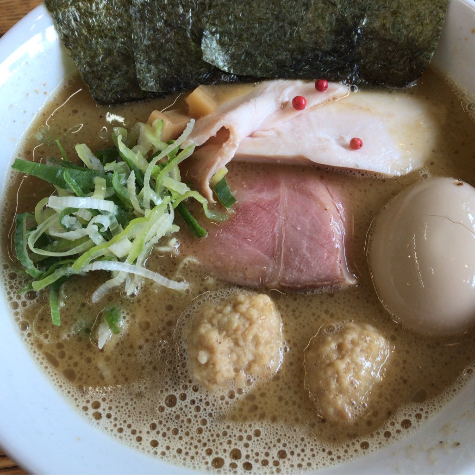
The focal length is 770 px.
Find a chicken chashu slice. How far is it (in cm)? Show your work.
Pixel: (313, 128)
Edges: (193, 130), (440, 126)
Size in pixels = √((440 - 193)² + (130 - 126)²) = 247 px
True size ≈ 9.4 cm
Distance = focal length × true size / size in pixels = 770 × 9.4 / 247 = 29.3 cm
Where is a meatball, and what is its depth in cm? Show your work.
Pixel: (344, 369)
Edges: (328, 419), (359, 324)
Size in pixels = √((359 - 328)² + (419 - 324)²) = 100 px
True size ≈ 3.2 cm
Distance = focal length × true size / size in pixels = 770 × 3.2 / 100 = 24.6 cm
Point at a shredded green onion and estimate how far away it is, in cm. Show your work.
Pixel: (109, 214)
Edges: (26, 285), (192, 151)
Size in pixels = √((192 - 26)² + (285 - 151)²) = 213 px
True size ≈ 7.2 cm
Distance = focal length × true size / size in pixels = 770 × 7.2 / 213 = 26.0 cm
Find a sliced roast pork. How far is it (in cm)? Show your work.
Pixel: (281, 235)
Edges: (195, 246), (344, 227)
Size in pixels = √((344 - 195)² + (246 - 227)²) = 150 px
True size ≈ 5.4 cm
Distance = focal length × true size / size in pixels = 770 × 5.4 / 150 = 27.7 cm
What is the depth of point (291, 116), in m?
0.29
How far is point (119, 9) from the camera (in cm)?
27.8
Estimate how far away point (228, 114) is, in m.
0.28
